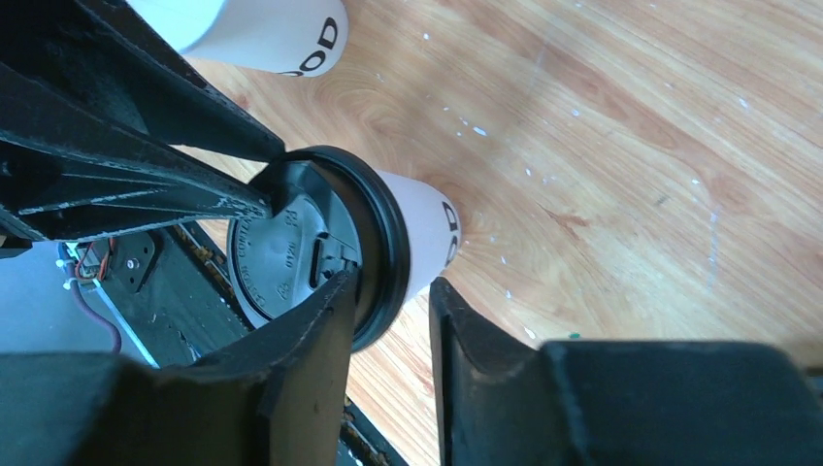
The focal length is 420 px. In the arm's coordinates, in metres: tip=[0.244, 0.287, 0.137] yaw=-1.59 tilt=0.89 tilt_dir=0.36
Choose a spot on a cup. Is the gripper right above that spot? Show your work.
Cup: pixel (279, 36)
Where the gripper would land: (401, 277)
Gap right in the image ≈ -0.096 m
Gap up in the image ≈ 0.121 m
Image right, in the arm's axes = (cos(yaw), sin(yaw)) = (cos(-1.59), sin(-1.59)) = (-0.019, -1.000)
Image up, in the arm's axes = (-sin(yaw), cos(yaw)) = (1.000, -0.019)
Move = gap right × image right + gap up × image up = -0.096 × (-0.019, -1.000) + 0.121 × (1.000, -0.019) = (0.123, 0.094) m
New position = tip + move = (0.244, 0.287) + (0.123, 0.094) = (0.367, 0.381) m
Distance to move = √(0.123² + 0.094²) = 0.155 m
Lined up (within 0.02 m)? 0.155 ≥ 0.02, so no
